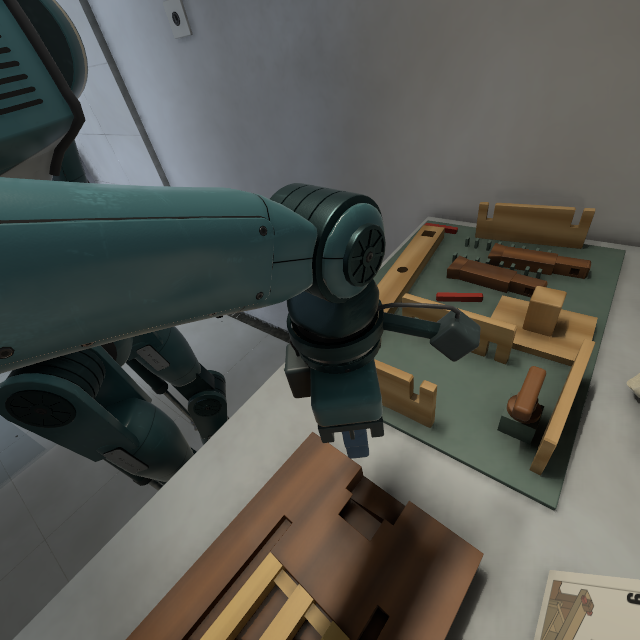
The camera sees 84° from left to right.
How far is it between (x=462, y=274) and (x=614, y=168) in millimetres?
329

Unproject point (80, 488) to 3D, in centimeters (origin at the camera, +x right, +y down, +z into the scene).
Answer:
(-94.9, 66.8, 139.4)

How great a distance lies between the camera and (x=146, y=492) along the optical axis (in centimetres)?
133.5

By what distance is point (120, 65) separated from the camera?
1.33 meters

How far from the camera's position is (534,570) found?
1.134ft

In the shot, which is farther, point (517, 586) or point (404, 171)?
point (404, 171)

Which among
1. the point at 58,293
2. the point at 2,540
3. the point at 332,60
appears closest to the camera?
the point at 58,293

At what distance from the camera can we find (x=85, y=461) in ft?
4.87

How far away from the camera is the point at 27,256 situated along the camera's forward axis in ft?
0.30

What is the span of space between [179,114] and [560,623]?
1592 millimetres

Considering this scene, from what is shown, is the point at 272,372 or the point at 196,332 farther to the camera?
the point at 196,332

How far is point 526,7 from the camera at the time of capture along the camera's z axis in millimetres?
590

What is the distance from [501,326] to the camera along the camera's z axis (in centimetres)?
48.7

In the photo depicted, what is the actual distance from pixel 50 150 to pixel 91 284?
488mm

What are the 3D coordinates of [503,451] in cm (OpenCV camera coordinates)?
(22.3, 16.0, 42.8)

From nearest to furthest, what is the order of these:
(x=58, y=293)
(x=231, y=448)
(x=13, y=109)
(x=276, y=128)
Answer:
(x=58, y=293) < (x=13, y=109) < (x=231, y=448) < (x=276, y=128)

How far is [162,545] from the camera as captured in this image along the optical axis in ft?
1.38

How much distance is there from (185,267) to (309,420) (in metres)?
0.42

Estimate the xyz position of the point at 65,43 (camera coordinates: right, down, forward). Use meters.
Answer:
(-0.384, -0.418, 0.532)

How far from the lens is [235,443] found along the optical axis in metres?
0.51

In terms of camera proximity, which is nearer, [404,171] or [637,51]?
[637,51]

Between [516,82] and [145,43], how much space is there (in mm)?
1188

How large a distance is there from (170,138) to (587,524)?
166.5 cm
